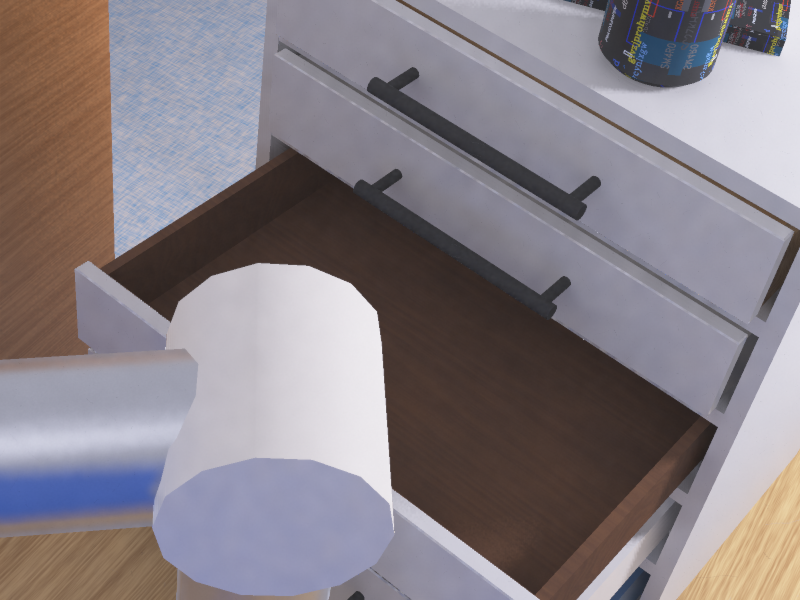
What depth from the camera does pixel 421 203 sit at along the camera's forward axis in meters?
0.961

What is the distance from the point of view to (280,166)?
3.454 feet

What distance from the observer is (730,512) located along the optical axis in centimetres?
108.7

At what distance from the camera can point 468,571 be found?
2.653 feet

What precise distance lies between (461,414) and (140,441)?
1.363ft

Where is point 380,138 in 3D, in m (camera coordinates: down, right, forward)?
(-0.110, -0.013, 0.954)

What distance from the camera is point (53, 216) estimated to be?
1.492 m

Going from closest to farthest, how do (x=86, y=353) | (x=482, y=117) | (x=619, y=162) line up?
(x=619, y=162) < (x=482, y=117) < (x=86, y=353)

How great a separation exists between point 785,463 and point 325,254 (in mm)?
448

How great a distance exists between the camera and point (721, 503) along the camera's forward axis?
1.016 metres

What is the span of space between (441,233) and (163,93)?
164.4 cm

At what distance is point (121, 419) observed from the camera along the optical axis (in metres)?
0.590

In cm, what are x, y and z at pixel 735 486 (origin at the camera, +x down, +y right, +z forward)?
(13.6, 24.5, 102.6)

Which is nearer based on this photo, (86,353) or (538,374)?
(538,374)

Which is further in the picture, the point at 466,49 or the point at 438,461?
the point at 438,461

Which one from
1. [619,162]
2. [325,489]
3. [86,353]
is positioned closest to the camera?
[325,489]

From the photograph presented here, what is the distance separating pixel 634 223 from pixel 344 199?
330 mm

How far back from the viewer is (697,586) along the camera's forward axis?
1129 millimetres

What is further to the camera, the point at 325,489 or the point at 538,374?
the point at 538,374

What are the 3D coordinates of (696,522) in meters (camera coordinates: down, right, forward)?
(0.153, 0.204, 0.965)

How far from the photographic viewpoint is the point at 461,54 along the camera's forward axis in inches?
34.09

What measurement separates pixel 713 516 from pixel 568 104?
13.82 inches

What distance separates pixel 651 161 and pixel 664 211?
0.032 meters
